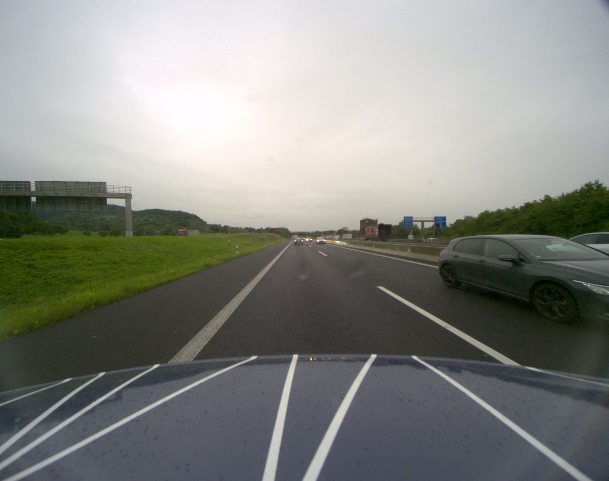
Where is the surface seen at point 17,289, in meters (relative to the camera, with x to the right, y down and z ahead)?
(-9.24, 1.58, 7.08)

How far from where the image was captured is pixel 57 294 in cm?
751

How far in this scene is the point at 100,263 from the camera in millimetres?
11522

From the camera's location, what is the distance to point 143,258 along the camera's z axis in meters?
14.5

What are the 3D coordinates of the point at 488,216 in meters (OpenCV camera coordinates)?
(62.83, -8.24, 81.71)

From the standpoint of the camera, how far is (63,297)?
24.7ft

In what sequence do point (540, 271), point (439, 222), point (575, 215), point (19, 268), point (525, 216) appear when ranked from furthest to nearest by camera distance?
point (439, 222) → point (525, 216) → point (575, 215) → point (19, 268) → point (540, 271)

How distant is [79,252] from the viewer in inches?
481

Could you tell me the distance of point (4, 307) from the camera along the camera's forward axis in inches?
239

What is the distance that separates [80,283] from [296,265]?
9.75 metres

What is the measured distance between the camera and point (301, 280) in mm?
8854

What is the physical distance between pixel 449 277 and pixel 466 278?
2.10 feet

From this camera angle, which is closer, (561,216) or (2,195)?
(2,195)

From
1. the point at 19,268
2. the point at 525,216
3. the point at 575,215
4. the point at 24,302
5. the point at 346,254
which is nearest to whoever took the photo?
the point at 24,302

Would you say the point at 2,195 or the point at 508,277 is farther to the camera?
the point at 2,195

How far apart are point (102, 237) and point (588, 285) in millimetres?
25238

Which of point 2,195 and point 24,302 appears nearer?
point 24,302

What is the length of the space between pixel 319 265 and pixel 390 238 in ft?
110

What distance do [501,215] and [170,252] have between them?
3660 inches

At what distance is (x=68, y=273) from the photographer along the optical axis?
9.31 m

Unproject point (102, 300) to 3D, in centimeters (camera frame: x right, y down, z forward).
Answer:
(-535, 158, 592)

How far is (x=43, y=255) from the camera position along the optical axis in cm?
1055

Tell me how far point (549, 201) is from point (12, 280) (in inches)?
3319
